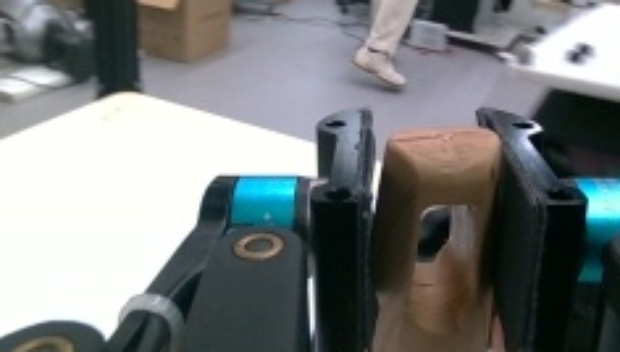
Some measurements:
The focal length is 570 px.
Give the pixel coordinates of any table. (74, 269)
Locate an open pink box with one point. The camera can't see the open pink box from here.
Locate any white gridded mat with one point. No white gridded mat in view, so I can't say.
